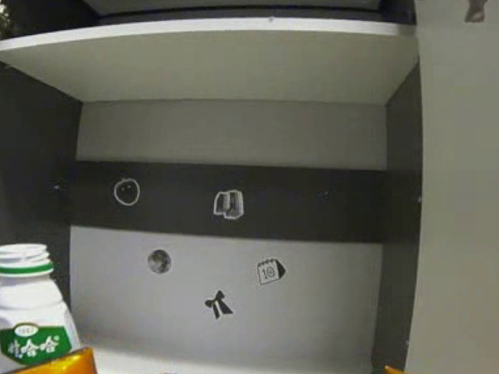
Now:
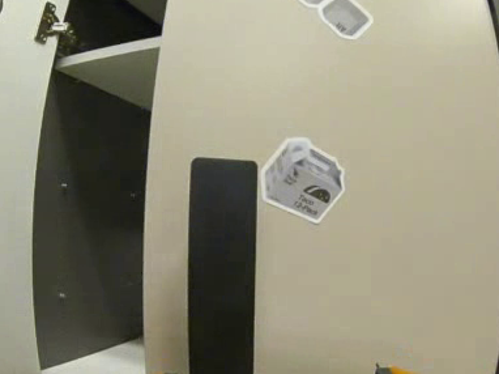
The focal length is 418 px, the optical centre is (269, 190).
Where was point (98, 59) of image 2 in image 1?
[35, 46]
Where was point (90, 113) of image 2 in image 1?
[17, 101]
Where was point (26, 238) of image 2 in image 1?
out of view
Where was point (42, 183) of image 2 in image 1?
out of view
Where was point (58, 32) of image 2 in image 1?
out of view
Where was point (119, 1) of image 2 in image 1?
out of view
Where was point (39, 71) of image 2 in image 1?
out of view
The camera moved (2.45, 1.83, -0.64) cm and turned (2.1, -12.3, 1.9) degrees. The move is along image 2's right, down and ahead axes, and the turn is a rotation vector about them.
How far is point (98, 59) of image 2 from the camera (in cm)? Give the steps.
Match in image 1: (35, 46)
Lens distortion: too large to triangulate
Depth ≈ 46.4 cm
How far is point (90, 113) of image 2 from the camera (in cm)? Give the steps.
Match in image 1: (17, 101)
Lens distortion: too large to triangulate
Depth ≈ 54.5 cm
